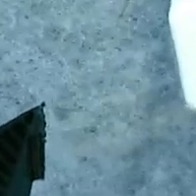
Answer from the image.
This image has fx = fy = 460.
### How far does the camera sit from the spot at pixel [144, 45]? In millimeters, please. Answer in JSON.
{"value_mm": 136}

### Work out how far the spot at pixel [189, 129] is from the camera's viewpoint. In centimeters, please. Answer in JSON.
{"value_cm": 14.6}

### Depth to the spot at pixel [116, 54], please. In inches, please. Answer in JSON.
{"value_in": 5.5}

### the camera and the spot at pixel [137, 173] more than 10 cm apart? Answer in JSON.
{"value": true}

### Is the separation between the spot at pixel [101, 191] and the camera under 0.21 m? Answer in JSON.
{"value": true}

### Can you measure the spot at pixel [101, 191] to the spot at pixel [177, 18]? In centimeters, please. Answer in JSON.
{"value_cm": 7.8}

